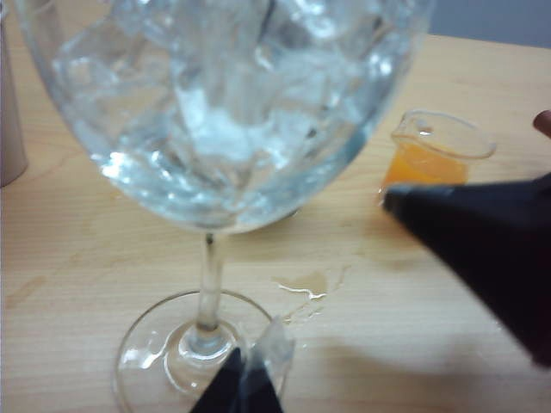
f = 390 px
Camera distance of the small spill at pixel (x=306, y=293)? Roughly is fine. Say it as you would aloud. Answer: Twenty-one centimetres.
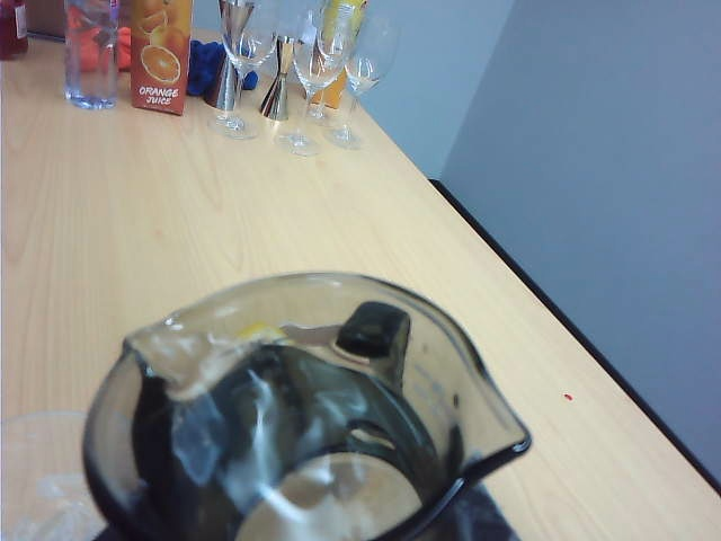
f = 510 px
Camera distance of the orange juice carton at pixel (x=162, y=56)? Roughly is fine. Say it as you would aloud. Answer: Seventy-one centimetres.
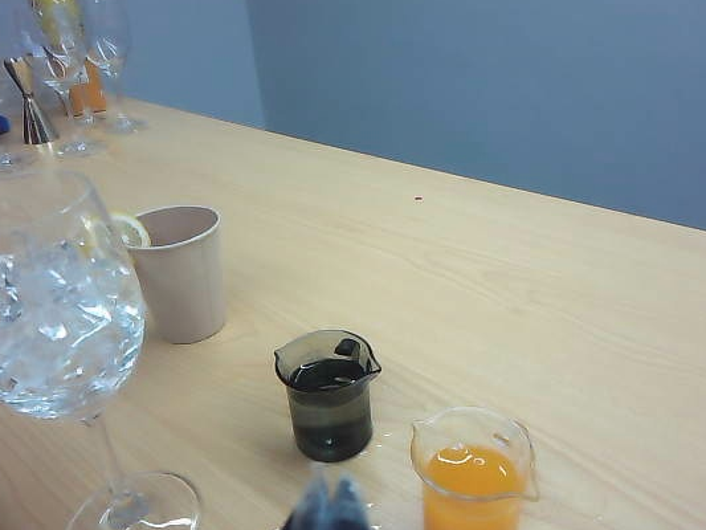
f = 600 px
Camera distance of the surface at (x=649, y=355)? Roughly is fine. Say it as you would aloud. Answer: Forty-three centimetres.
